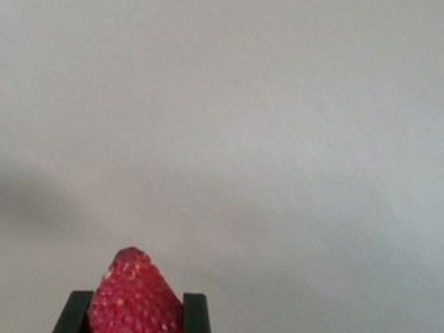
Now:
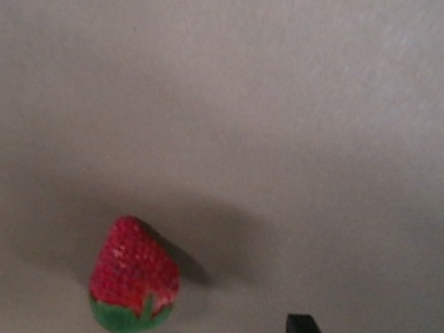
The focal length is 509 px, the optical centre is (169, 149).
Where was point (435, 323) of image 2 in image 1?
out of view
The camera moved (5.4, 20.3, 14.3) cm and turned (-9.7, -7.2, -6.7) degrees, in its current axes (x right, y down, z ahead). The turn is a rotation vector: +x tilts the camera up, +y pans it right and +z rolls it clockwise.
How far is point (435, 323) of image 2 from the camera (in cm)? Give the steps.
Same point in image 1: out of view, so can't triangulate
Depth ≈ 18.8 cm
